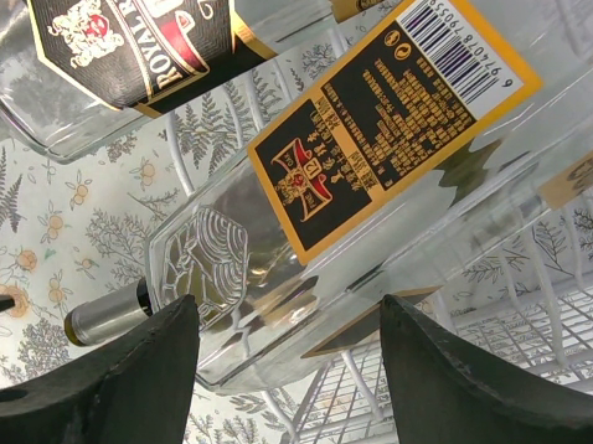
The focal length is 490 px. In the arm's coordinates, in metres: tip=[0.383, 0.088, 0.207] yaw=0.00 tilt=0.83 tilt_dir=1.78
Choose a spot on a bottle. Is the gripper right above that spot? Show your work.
Bottle: pixel (80, 41)
Spot straight below the gripper: (287, 309)
Gap right in the picture ≈ -0.065 m
Gap up in the picture ≈ 0.084 m
Picture right, in the arm's axes = (cos(yaw), sin(yaw)) = (cos(0.00), sin(0.00)) = (1.000, 0.000)
Picture up, in the arm's axes = (-sin(yaw), cos(yaw)) = (0.000, 1.000)
Move = gap right × picture right + gap up × picture up = -0.065 × (1.000, 0.000) + 0.084 × (0.000, 1.000) = (-0.065, 0.084) m
New position = tip + move = (0.383, 0.088) + (-0.065, 0.084) = (0.318, 0.172) m
Length of the move = √((-0.065)² + 0.084²) = 0.106 m
Lined up (within 0.02 m)? 0.106 ≥ 0.02, so no
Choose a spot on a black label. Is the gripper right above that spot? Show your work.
Black label: pixel (132, 17)
Spot straight below the gripper: (287, 309)
Gap right in the picture ≈ -0.047 m
Gap up in the picture ≈ 0.089 m
Picture right, in the arm's axes = (cos(yaw), sin(yaw)) = (cos(0.00), sin(0.00)) = (1.000, 0.000)
Picture up, in the arm's axes = (-sin(yaw), cos(yaw)) = (0.000, 1.000)
Move = gap right × picture right + gap up × picture up = -0.047 × (1.000, 0.000) + 0.089 × (0.000, 1.000) = (-0.047, 0.089) m
New position = tip + move = (0.383, 0.088) + (-0.047, 0.089) = (0.336, 0.177) m
Length of the move = √((-0.047)² + 0.089²) = 0.101 m
Lined up (within 0.02 m)? 0.101 ≥ 0.02, so no
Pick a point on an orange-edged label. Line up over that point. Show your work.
Orange-edged label: pixel (434, 73)
Spot straight below the gripper: (287, 309)
Gap right in the picture ≈ 0.042 m
Gap up in the picture ≈ 0.064 m
Picture right, in the arm's axes = (cos(yaw), sin(yaw)) = (cos(0.00), sin(0.00)) = (1.000, 0.000)
Picture up, in the arm's axes = (-sin(yaw), cos(yaw)) = (0.000, 1.000)
Move = gap right × picture right + gap up × picture up = 0.042 × (1.000, 0.000) + 0.064 × (0.000, 1.000) = (0.042, 0.064) m
New position = tip + move = (0.383, 0.088) + (0.042, 0.064) = (0.425, 0.152) m
Length of the move = √(0.042² + 0.064²) = 0.077 m
Lined up before the move (within 0.02 m)? 0.077 ≥ 0.02, so no
